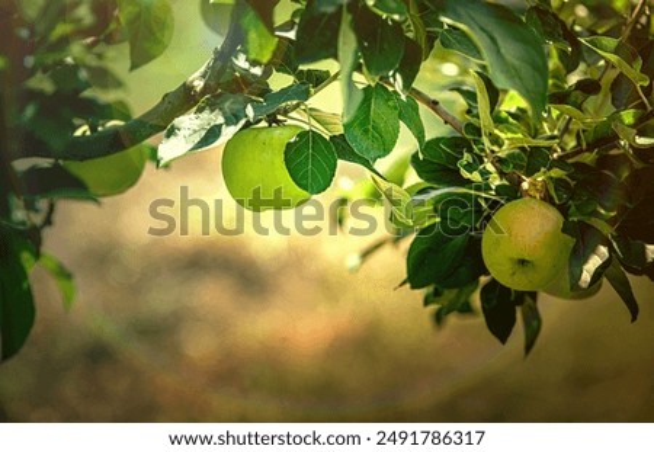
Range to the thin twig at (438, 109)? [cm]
The camera is 105.0 cm from the thin twig at (438, 109).
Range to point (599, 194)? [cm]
The camera is 104.4 cm from point (599, 194).
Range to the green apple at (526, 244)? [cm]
The camera is 104.3 cm from the green apple at (526, 244).
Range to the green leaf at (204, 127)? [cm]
The camera is 88.2 cm from the green leaf at (204, 127).
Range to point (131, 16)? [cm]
The camera is 105.7 cm from point (131, 16).
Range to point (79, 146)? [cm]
The camera is 107.3 cm from point (79, 146).
